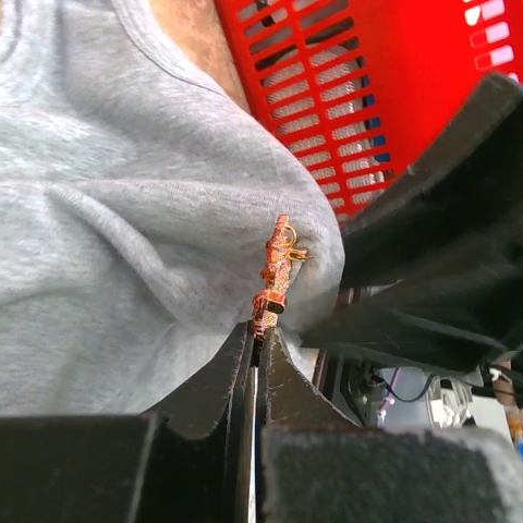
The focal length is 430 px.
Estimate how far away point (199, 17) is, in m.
0.34
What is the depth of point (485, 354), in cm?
16.5
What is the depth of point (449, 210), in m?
0.19
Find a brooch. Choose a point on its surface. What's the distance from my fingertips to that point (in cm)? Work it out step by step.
Where the fingertips would meet: at (259, 335), depth ≈ 14.8 cm
Brooch: at (278, 267), depth ≈ 13.0 cm
Ahead = object depth - fingertip depth = 13.0 - 14.8 = -1.8 cm
Right of the fingertips ≈ 0.7 cm
Down from the fingertips ≈ -2.4 cm
Total distance = √(ahead² + right² + down²) = √((-1.8)² + 0.7² + (-2.4)²) = 3.1 cm
